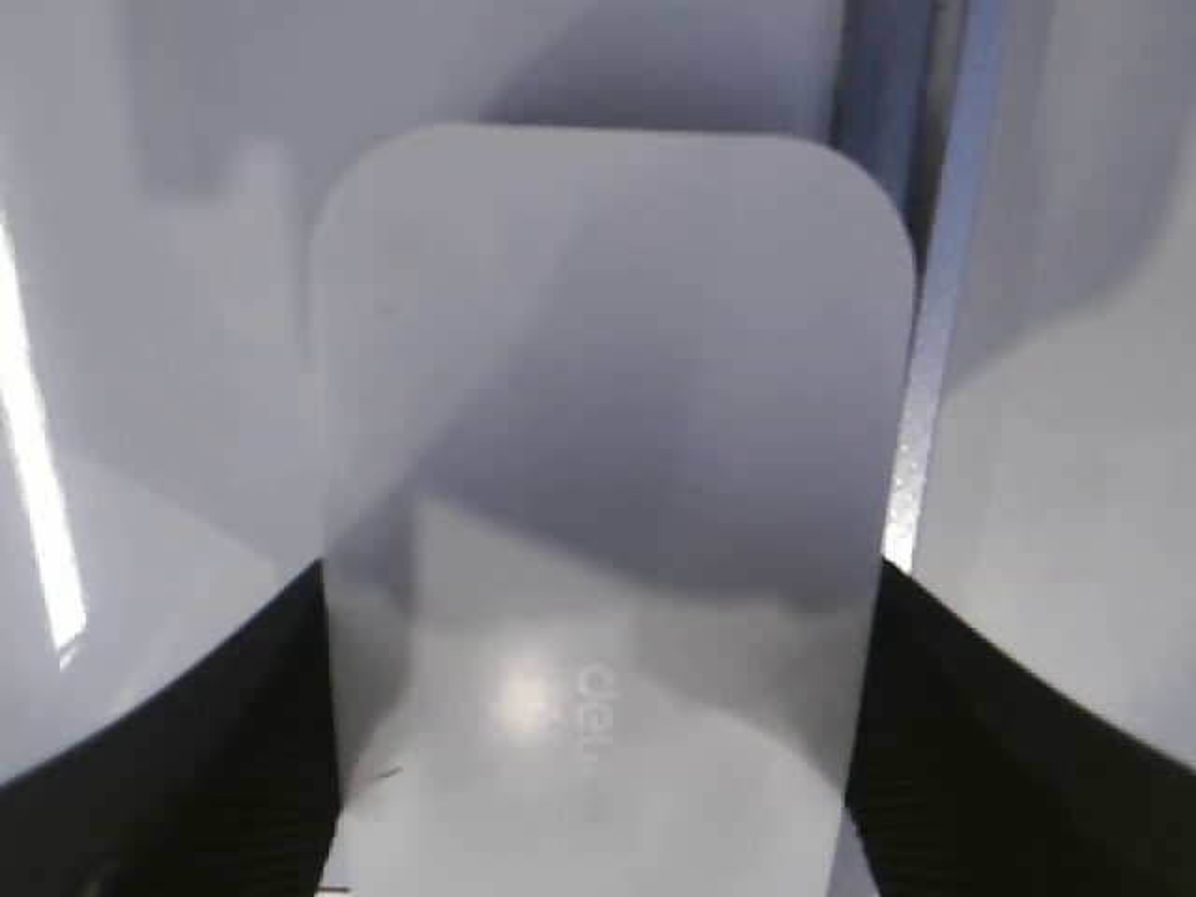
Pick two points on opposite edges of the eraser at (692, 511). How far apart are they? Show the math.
Physical size: about 5.7 cm
Endpoints: (342, 511), (882, 511)
Apparent size = 882 - 342 = 540 px
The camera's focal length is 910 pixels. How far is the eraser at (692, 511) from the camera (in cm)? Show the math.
Depth = focal length * physical size / apparent size = 910 * 5.7 / 540 = 9.6 cm
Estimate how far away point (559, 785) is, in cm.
10.7
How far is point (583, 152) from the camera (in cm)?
8.8
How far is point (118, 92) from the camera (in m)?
0.117
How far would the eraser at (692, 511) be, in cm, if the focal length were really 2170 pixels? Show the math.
Depth = focal length * physical size / apparent size = 2170 * 5.7 / 540 = 22.9 cm
